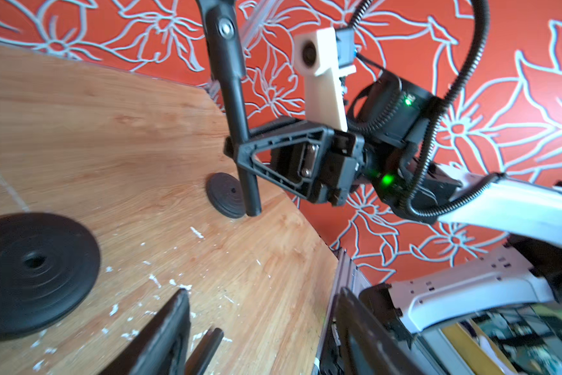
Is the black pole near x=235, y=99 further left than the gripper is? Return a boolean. True
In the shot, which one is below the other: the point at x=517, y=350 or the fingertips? The point at x=517, y=350
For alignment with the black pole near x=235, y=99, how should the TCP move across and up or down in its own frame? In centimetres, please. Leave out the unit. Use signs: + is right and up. -2.2, 6.1
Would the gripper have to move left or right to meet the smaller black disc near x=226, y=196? left
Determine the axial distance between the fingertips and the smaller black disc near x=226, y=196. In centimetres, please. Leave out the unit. 33.3
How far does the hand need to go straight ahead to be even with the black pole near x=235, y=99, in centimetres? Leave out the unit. 11.7
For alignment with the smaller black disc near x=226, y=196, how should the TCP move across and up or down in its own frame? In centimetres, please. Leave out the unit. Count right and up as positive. -7.8, -15.9
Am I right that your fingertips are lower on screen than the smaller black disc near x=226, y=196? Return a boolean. True
